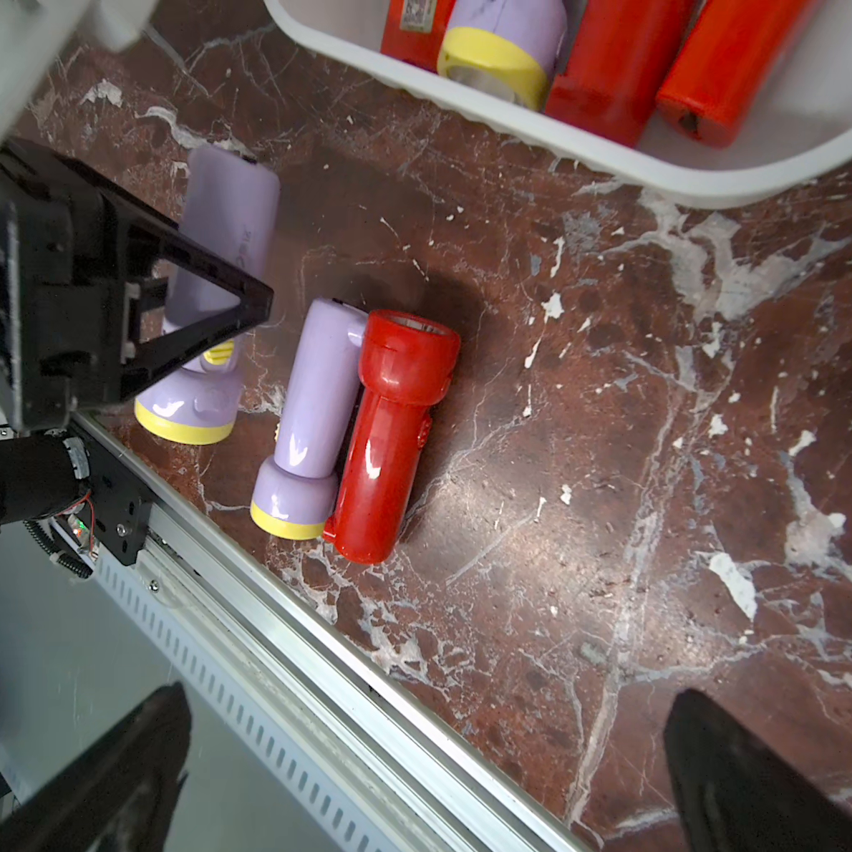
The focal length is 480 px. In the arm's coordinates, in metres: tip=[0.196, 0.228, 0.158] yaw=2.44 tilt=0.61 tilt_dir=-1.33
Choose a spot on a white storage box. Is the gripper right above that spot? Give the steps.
White storage box: at (719, 188)
Going straight down, the gripper lands at: (585, 512)
Error right in the picture ≈ 0.045 m
Error up in the picture ≈ 0.108 m
Picture right, in the arm's axes = (cos(yaw), sin(yaw)) = (cos(2.44), sin(2.44)) = (-0.764, 0.645)
Picture up, in the arm's axes = (-sin(yaw), cos(yaw)) = (-0.645, -0.764)
Move = error right × picture right + error up × picture up = 0.045 × (-0.764, 0.645) + 0.108 × (-0.645, -0.764) = (-0.104, -0.053) m
New position = tip + move = (0.196, 0.228) + (-0.104, -0.053) = (0.092, 0.175) m
Distance to move = √((-0.104)² + (-0.053)²) = 0.117 m
Lined up (within 0.02 m)? 0.117 ≥ 0.02, so no
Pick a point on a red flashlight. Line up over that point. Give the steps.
Red flashlight: at (390, 444)
Going straight down, the gripper lands at: (585, 512)
Error right in the picture ≈ -0.086 m
Error up in the picture ≈ 0.028 m
Picture right, in the arm's axes = (cos(yaw), sin(yaw)) = (cos(2.44), sin(2.44)) = (-0.764, 0.645)
Picture up, in the arm's axes = (-sin(yaw), cos(yaw)) = (-0.645, -0.764)
Move = error right × picture right + error up × picture up = -0.086 × (-0.764, 0.645) + 0.028 × (-0.645, -0.764) = (0.048, -0.077) m
New position = tip + move = (0.196, 0.228) + (0.048, -0.077) = (0.244, 0.151) m
Distance to move = √(0.048² + (-0.077)²) = 0.091 m
Already lined up (within 0.02 m)? 0.091 ≥ 0.02, so no
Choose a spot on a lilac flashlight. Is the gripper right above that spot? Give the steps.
Lilac flashlight: at (227, 216)
Going straight down, the gripper lands at: (585, 512)
Error right in the picture ≈ -0.128 m
Error up in the picture ≈ 0.119 m
Picture right, in the arm's axes = (cos(yaw), sin(yaw)) = (cos(2.44), sin(2.44)) = (-0.764, 0.645)
Picture up, in the arm's axes = (-sin(yaw), cos(yaw)) = (-0.645, -0.764)
Move = error right × picture right + error up × picture up = -0.128 × (-0.764, 0.645) + 0.119 × (-0.645, -0.764) = (0.021, -0.173) m
New position = tip + move = (0.196, 0.228) + (0.021, -0.173) = (0.217, 0.055) m
Distance to move = √(0.021² + (-0.173)²) = 0.174 m
Lined up (within 0.02 m)? 0.174 ≥ 0.02, so no
